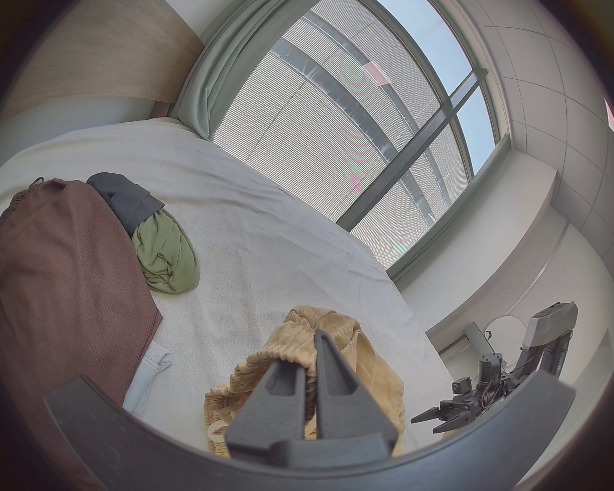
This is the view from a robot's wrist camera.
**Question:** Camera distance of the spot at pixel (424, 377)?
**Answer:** about 44.1 centimetres

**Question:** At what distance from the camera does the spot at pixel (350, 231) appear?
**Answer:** about 149.9 centimetres

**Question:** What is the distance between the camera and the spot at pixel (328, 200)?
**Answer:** about 139.4 centimetres

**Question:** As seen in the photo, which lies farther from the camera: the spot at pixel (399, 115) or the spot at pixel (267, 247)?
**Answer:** the spot at pixel (399, 115)

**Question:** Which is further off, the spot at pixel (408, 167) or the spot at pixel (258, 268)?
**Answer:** the spot at pixel (408, 167)

